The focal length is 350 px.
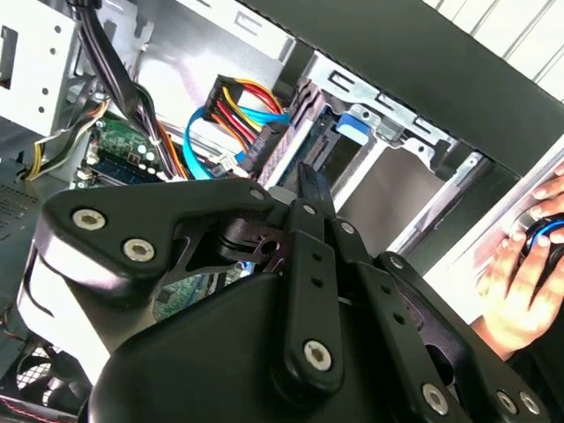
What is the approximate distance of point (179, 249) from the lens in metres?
0.096

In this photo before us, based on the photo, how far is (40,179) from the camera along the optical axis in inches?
13.71

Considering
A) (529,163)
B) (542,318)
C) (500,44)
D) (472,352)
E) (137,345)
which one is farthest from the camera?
(542,318)

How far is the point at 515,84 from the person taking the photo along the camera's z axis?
15.1 centimetres

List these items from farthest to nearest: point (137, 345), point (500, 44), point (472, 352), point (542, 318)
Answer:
point (542, 318) > point (500, 44) > point (472, 352) > point (137, 345)

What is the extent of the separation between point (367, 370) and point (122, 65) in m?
0.203

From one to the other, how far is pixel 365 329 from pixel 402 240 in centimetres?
12.3

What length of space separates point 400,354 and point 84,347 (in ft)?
0.209

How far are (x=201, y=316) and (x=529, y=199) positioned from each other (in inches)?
16.69

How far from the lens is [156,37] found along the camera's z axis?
0.984ft

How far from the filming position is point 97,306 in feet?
0.220

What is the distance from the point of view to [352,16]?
0.139m

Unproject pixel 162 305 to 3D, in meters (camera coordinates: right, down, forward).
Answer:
(-0.149, 0.121, 0.438)

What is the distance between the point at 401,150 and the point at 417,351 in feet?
0.774

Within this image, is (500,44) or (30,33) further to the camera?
(500,44)

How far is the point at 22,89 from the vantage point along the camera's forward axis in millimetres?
164

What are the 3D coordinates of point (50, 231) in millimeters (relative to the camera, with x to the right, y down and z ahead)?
(-43, 4, 65)

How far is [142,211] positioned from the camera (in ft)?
0.264

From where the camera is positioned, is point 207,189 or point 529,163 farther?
point 529,163

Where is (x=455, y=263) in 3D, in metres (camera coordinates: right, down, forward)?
(0.212, 0.065, 0.422)

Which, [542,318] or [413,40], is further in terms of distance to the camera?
[542,318]

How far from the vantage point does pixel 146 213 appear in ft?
0.264

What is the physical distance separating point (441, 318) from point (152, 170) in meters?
0.296
